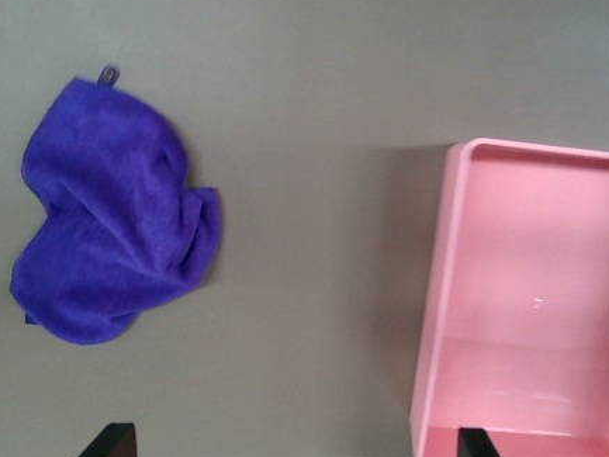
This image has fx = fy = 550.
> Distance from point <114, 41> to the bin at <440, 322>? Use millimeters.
roughly 386 mm
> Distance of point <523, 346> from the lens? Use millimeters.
roughly 546 mm
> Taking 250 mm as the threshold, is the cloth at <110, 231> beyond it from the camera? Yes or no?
yes
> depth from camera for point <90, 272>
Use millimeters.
roughly 547 mm
